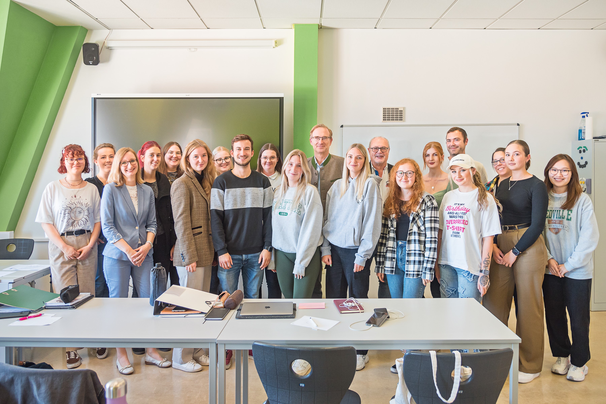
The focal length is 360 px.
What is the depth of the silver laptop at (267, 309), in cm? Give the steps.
Edges: (240, 309), (293, 307)
True size ≈ 26.7 cm
Apparent size = √((293 − 240)² + (309 − 307)²) = 53 px
Distance = focal length × true size / apparent size = 360 × 26.7 / 53 = 181.4 cm
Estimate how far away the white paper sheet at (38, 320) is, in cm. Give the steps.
Edges: (12, 322), (60, 318)
True size ≈ 22.4 cm
Apparent size = √((60 − 12)² + (322 − 318)²) = 48 px
Distance = focal length × true size / apparent size = 360 × 22.4 / 48 = 168.0 cm
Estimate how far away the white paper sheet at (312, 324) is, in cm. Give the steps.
Edges: (290, 324), (338, 321)
True size ≈ 22.4 cm
Apparent size = √((338 − 290)² + (324 − 321)²) = 48 px
Distance = focal length × true size / apparent size = 360 × 22.4 / 48 = 168.0 cm
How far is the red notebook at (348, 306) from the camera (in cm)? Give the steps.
Edges: (335, 306), (361, 304)
True size ≈ 13.4 cm
Apparent size = √((361 − 335)² + (306 − 304)²) = 26 px
Distance = focal length × true size / apparent size = 360 × 13.4 / 26 = 185.5 cm
